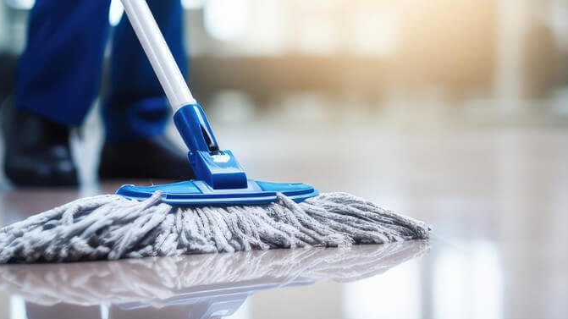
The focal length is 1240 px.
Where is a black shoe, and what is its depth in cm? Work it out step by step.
Pixel: (144, 160)
Opposite edges: (99, 157), (190, 166)
Span in the image = √((190 − 99)² + (166 − 157)²) = 91 px
Actual span ≈ 16.3 cm
Depth = focal length × actual span ÷ span in the image = 1240 × 16.3 ÷ 91 = 222.1 cm
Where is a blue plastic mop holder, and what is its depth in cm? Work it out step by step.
Pixel: (214, 173)
Opposite edges: (120, 187), (317, 193)
Span in the image = √((317 − 120)² + (193 − 187)²) = 197 px
Actual span ≈ 22.9 cm
Depth = focal length × actual span ÷ span in the image = 1240 × 22.9 ÷ 197 = 144.1 cm
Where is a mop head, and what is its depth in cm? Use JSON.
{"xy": [190, 228], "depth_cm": 134.0}
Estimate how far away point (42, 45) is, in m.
2.011
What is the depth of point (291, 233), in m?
1.379
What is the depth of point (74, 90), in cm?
204.7
